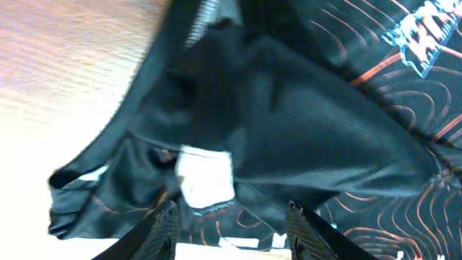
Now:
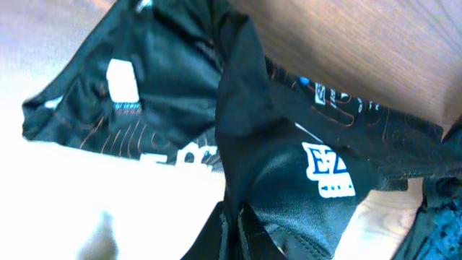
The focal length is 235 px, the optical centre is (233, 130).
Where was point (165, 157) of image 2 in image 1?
[256, 241]
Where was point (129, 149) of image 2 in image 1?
[204, 235]
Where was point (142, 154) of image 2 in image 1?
[222, 240]
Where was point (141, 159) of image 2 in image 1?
[221, 246]
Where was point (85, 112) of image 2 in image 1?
[139, 189]
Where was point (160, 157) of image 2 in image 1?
[248, 241]
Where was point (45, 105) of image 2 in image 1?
[81, 178]
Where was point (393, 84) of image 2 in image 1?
out of view
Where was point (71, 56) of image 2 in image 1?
[118, 100]
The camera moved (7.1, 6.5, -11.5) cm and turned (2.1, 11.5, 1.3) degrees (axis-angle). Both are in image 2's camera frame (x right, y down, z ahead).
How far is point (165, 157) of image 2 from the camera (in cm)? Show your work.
Same point in image 1: (256, 241)
Lens distortion: small
Without the rotation = (256, 241) rotated by (-2.1, -11.5, -1.3) degrees = (211, 252)
Disparity in y = 252 − 157 = 95 px
Pixels from centre = 252 − 130 = 122 px
Depth = (focal length × move down − pixels from centre × move ahead) ÷ disparity = (235 × 6.5 − 122 × (-11.5)) ÷ 95 = (1527.5 − (-1403)) ÷ 95 = 2930.5 ÷ 95 = 30.8 cm
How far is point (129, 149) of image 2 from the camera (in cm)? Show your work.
Same point in image 1: (204, 235)
Lens distortion: small
Without the rotation = (204, 235) rotated by (-2.1, -11.5, -1.3) degrees = (156, 252)
Disparity in y = 252 − 149 = 103 px
Pixels from centre = 252 − 130 = 122 px
Depth = (focal length × move down − pixels from centre × move ahead) ÷ disparity = (235 × 6.5 − 122 × (-11.5)) ÷ 103 = (1527.5 − (-1403)) ÷ 103 = 2930.5 ÷ 103 = 28.5 cm
